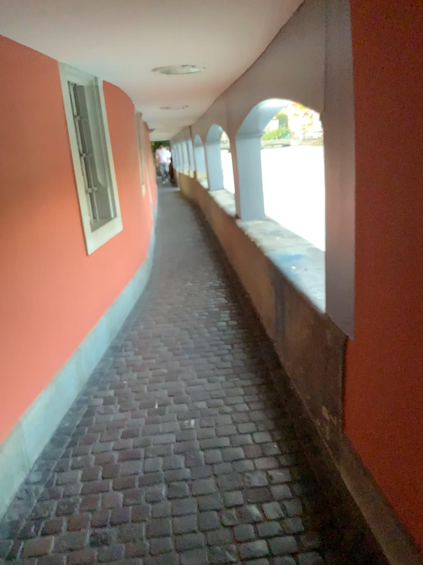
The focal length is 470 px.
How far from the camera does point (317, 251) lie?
3.32 meters

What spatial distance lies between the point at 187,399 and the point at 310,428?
750mm

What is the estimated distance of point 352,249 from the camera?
1735 mm

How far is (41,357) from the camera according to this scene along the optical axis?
2451mm

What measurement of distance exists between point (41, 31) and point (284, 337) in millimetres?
2074

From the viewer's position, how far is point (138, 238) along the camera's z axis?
16.3 feet

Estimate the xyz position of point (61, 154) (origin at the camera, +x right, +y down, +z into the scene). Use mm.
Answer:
(-910, -743, 2895)

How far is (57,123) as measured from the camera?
2859 millimetres

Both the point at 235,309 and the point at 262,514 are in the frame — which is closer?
the point at 262,514

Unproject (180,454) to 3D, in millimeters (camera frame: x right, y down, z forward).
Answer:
(-142, 848, 2254)

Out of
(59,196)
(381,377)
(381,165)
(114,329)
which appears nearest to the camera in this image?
(381,165)

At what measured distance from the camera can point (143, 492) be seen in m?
2.03

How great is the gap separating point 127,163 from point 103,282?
1.44 m

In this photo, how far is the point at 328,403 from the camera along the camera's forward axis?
85.4 inches

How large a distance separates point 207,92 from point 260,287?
211 cm

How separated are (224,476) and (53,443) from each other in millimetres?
943

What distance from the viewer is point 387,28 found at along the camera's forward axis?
128cm

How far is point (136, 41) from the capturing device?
252cm

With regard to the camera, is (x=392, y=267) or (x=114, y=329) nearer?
(x=392, y=267)

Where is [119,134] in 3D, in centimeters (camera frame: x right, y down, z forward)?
(-84, -130, 435)

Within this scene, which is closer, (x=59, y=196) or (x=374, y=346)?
(x=374, y=346)

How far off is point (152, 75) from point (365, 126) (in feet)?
8.51

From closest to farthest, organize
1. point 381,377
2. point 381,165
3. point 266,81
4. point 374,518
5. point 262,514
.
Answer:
point 381,165 → point 381,377 → point 374,518 → point 262,514 → point 266,81
